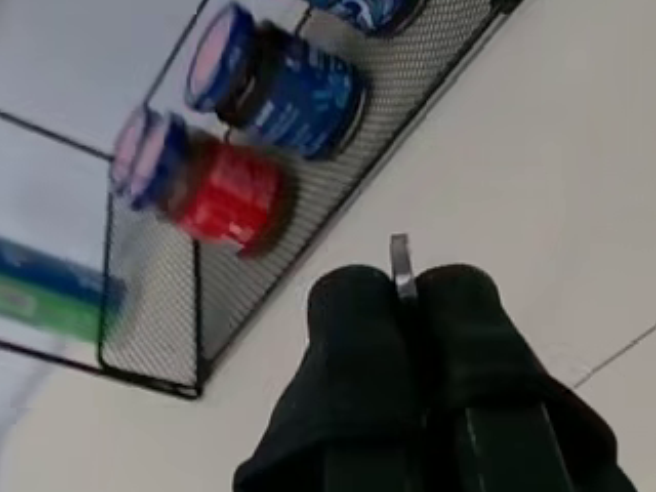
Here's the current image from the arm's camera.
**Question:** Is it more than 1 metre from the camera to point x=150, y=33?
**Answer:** nope

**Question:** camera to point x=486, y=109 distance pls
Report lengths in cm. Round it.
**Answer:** The depth is 33 centimetres.

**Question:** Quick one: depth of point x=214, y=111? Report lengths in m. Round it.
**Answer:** Around 0.40 metres.

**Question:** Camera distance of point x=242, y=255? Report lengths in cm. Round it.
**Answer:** 45 centimetres from the camera.

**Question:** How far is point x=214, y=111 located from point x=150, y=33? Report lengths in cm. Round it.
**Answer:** I get 20 centimetres.

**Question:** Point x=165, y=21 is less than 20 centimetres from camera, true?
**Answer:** nope

